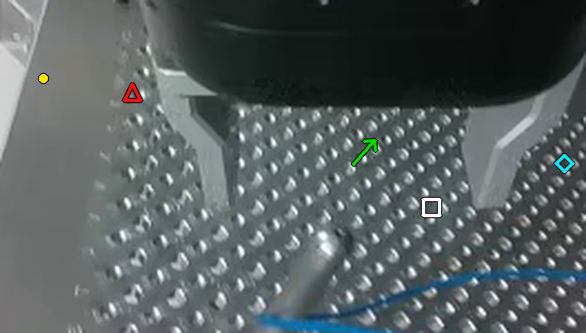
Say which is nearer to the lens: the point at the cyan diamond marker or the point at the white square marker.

the point at the white square marker

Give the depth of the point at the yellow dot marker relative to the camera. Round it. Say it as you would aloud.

thirty-eight centimetres

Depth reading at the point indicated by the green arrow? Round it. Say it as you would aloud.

forty-four centimetres

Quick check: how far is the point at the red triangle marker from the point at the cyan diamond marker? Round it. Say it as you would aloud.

thirty-one centimetres

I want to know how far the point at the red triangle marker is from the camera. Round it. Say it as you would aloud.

forty centimetres

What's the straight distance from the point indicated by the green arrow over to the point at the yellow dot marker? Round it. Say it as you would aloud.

twenty centimetres

